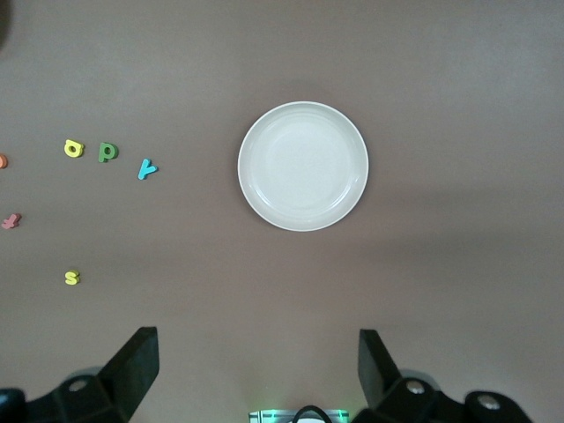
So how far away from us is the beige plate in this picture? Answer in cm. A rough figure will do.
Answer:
I'd estimate 54 centimetres.
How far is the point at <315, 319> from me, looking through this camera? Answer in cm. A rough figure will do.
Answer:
62 centimetres, roughly.
